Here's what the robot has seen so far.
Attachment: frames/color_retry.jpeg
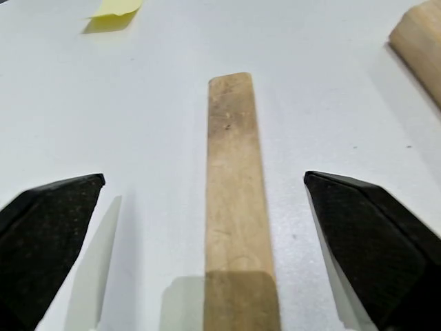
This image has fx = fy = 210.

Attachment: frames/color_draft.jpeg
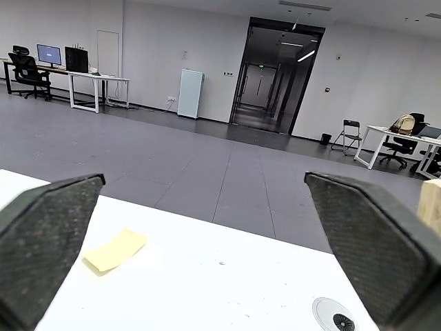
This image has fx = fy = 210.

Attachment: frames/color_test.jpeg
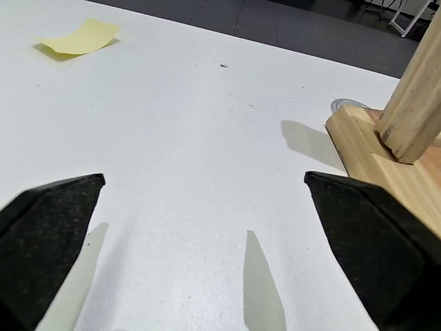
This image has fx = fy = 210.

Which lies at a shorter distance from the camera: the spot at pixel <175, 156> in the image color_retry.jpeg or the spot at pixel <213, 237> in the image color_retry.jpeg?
the spot at pixel <213, 237> in the image color_retry.jpeg

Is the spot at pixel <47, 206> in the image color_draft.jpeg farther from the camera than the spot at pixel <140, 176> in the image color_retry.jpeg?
no

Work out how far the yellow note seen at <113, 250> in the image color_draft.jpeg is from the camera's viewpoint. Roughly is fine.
321 millimeters

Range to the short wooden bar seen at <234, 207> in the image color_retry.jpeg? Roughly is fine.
87 millimeters

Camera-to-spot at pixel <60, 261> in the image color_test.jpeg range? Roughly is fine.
68 millimeters

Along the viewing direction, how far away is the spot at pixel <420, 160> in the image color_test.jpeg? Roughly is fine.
177 millimeters

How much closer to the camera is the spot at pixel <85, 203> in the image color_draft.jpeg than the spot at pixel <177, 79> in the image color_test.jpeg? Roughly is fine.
147 millimeters

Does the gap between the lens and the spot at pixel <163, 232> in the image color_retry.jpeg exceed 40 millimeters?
yes

